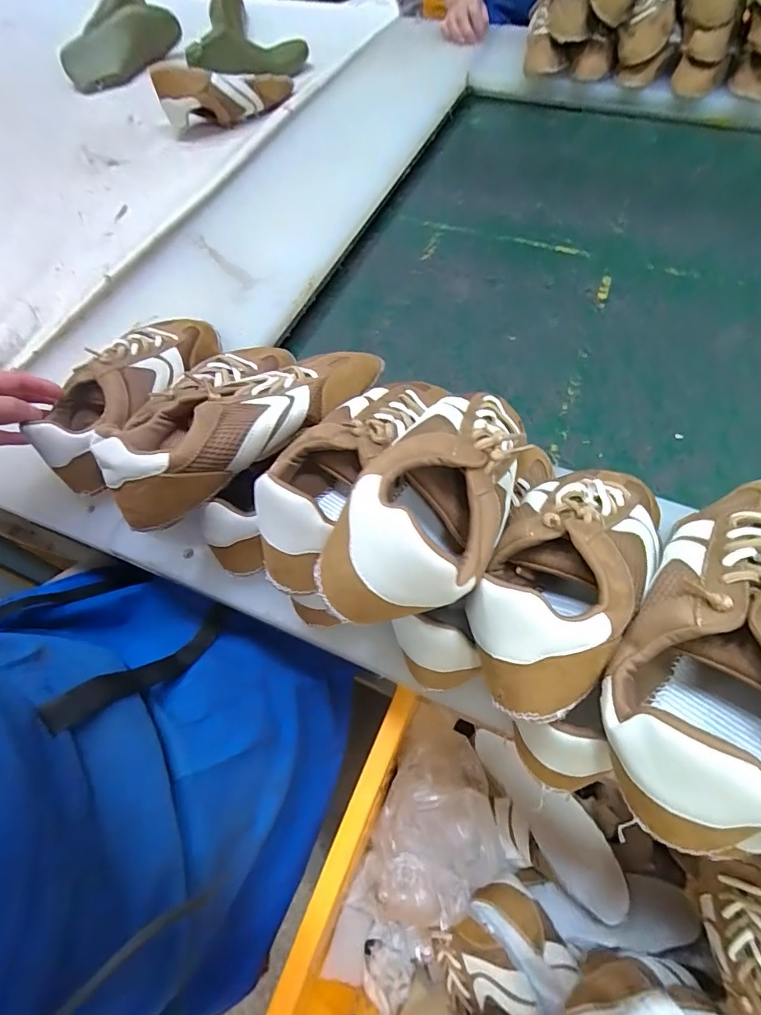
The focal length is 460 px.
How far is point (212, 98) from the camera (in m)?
0.71
